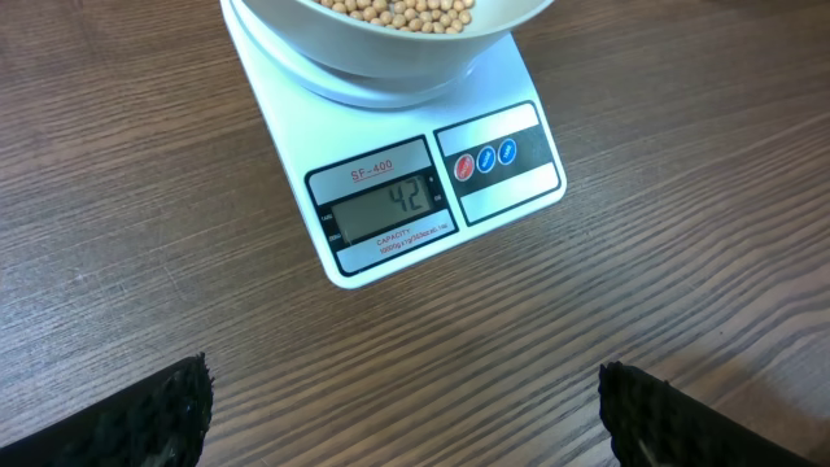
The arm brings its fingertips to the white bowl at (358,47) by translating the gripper 2.0 centimetres to the left, 6.6 centimetres up and 9.5 centimetres forward.
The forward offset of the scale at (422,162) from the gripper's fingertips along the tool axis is 14.7 centimetres.
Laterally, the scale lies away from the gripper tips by 0.3 centimetres to the right.
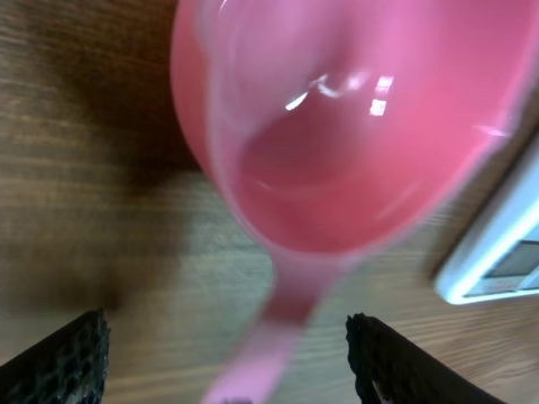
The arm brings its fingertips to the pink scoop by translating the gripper 3.0 centimetres to the right, 5.6 centimetres up and 2.5 centimetres forward.
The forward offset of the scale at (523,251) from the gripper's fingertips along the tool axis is 7.4 centimetres.
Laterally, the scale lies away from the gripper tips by 13.8 centimetres to the right.
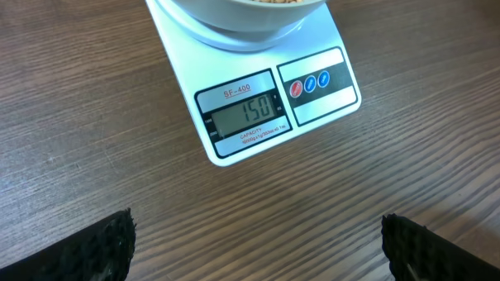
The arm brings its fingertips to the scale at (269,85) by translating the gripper 0.3 centimetres to the right, 0.9 centimetres up and 14.8 centimetres forward.
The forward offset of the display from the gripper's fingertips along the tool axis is 13.3 centimetres.
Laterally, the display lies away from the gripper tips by 1.2 centimetres to the left.
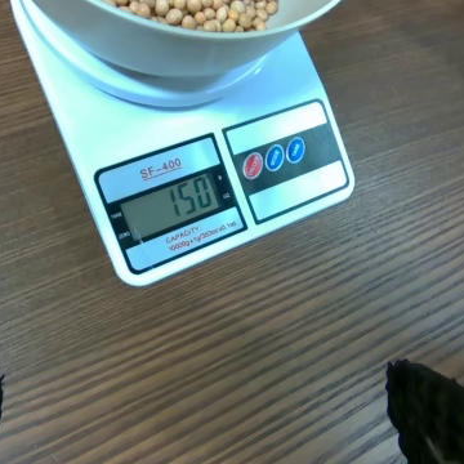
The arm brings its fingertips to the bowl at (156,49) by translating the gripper 1.7 centimetres to the left, 6.5 centimetres up and 9.6 centimetres forward.
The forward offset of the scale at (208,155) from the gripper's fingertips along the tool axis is 14.8 centimetres.
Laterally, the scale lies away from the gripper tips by 0.2 centimetres to the right.
